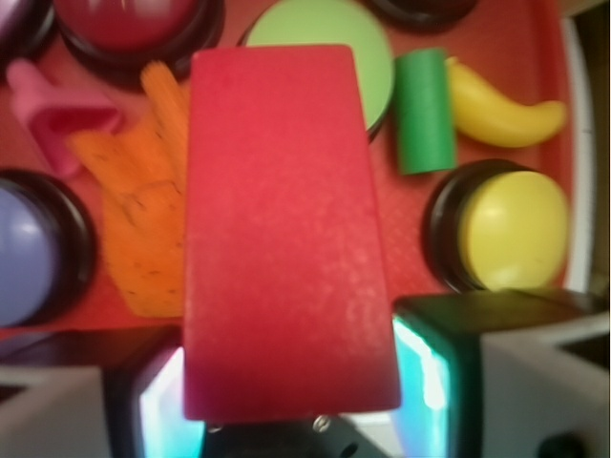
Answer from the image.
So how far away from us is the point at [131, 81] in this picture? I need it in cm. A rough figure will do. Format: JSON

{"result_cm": 15}

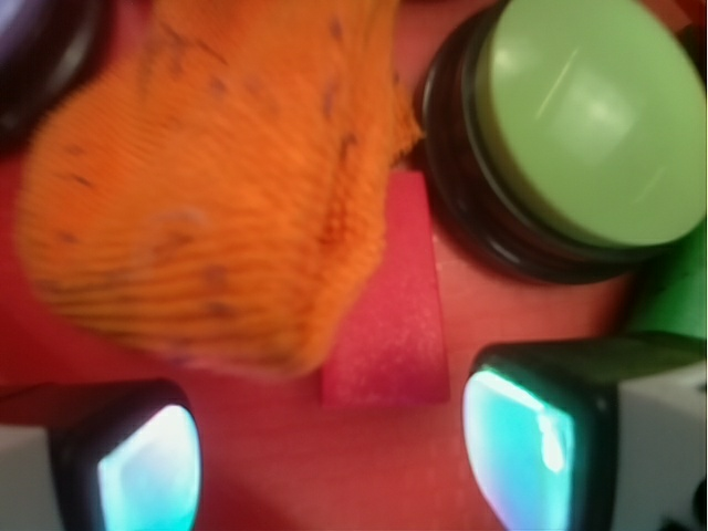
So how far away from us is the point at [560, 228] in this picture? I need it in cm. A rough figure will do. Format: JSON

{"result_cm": 8}

